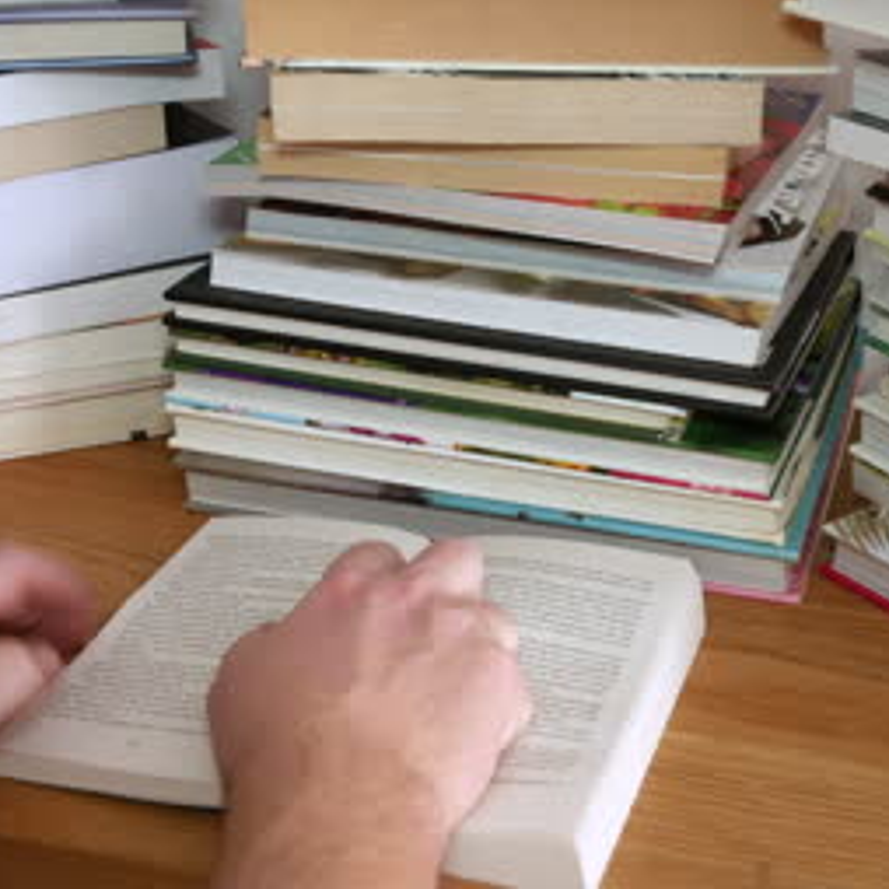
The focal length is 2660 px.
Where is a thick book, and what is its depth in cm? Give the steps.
Position in the image: (519, 348)
Edges: (176, 320), (799, 362)
Size in the image = sqrt((799 - 176)^2 + (362 - 320)^2) = 624 px
Real size: about 26.7 cm
Depth = focal length * real size / size in the image = 2660 * 26.7 / 624 = 113.8 cm
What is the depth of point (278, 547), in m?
1.13
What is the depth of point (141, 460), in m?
1.30
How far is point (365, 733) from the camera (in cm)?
97.0
